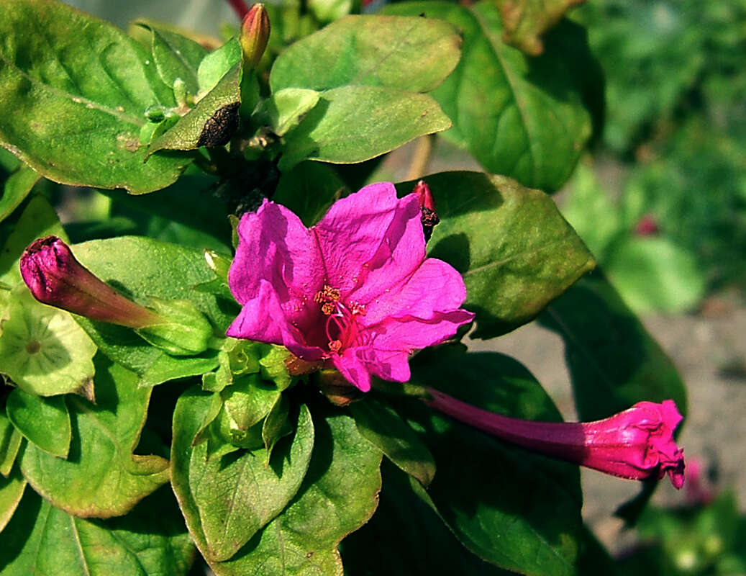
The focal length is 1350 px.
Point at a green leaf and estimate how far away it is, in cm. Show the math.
Location: (503, 246)
Endpoints: (440, 173), (550, 300)
Size in pixels = sqrt((550 - 440)^2 + (300 - 173)^2) = 168 px
Real size: about 2.4 cm
Depth = focal length * real size / size in pixels = 1350 * 2.4 / 168 = 19.3 cm
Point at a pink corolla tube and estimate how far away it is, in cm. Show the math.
Location: (588, 440)
Endpoints: (425, 402), (683, 451)
Size in pixels = sqrt((683 - 425)^2 + (451 - 402)^2) = 263 px
Real size: about 3.7 cm
Depth = focal length * real size / size in pixels = 1350 * 3.7 / 263 = 19.0 cm
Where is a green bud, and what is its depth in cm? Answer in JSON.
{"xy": [178, 328], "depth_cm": 17.4}
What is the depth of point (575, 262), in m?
0.191
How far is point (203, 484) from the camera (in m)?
0.174
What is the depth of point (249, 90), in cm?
18.2
